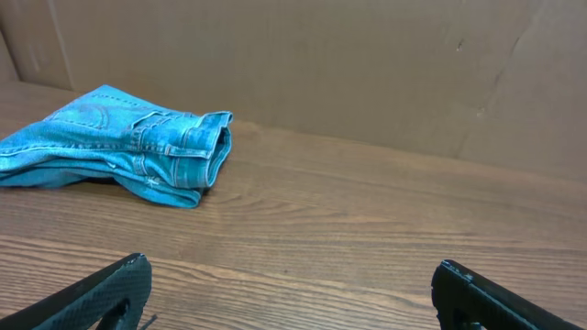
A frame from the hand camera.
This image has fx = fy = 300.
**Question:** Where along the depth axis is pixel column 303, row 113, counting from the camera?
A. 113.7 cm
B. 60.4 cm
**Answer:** B

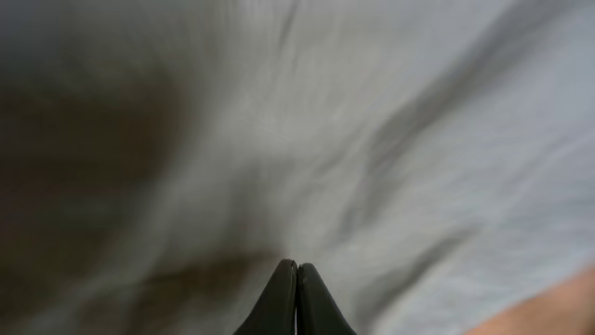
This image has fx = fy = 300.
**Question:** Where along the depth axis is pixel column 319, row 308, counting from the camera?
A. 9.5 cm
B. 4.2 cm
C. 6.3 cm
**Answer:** C

